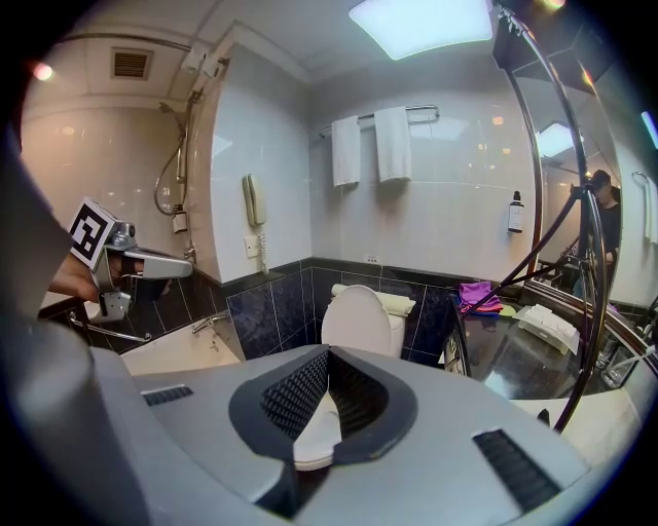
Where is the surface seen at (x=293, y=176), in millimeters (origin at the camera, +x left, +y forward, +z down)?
(198, 767, -510)

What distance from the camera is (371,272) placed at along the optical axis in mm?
806

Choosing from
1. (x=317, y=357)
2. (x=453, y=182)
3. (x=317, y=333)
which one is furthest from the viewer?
(x=317, y=333)

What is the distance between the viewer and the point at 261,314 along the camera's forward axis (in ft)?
2.396

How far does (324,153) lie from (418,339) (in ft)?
3.839

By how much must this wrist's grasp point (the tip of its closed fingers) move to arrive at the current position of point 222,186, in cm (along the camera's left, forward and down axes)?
(40.1, 37.7, -36.8)

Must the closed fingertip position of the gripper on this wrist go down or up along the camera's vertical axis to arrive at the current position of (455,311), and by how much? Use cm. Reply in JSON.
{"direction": "down", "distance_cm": 10.9}

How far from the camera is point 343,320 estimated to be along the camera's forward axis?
0.712 meters

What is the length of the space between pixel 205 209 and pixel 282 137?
1.738 feet

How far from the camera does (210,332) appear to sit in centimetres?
92.7

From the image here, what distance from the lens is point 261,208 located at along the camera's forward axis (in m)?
0.583

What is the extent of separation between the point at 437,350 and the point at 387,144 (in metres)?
1.045

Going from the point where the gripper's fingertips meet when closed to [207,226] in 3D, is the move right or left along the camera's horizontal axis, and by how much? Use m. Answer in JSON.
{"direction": "left", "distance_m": 0.484}

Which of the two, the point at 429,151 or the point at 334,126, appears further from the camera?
the point at 334,126

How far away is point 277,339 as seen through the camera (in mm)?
837

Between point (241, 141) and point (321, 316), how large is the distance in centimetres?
111.7

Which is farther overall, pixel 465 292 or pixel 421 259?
pixel 421 259

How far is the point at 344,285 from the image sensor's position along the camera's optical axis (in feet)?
3.011

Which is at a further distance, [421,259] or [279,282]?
[279,282]

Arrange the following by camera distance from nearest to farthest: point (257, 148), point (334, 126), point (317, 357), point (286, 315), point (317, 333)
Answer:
point (317, 357), point (257, 148), point (334, 126), point (286, 315), point (317, 333)

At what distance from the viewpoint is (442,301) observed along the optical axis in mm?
639

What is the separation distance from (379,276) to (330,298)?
1.210ft

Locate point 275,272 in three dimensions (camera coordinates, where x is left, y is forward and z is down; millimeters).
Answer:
(281, 772, 19)

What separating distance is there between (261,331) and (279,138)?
0.999 meters

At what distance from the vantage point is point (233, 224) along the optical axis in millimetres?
556

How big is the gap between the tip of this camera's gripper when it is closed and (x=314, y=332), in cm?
114.8

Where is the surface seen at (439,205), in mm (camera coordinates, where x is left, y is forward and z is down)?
(-469, 558, -270)
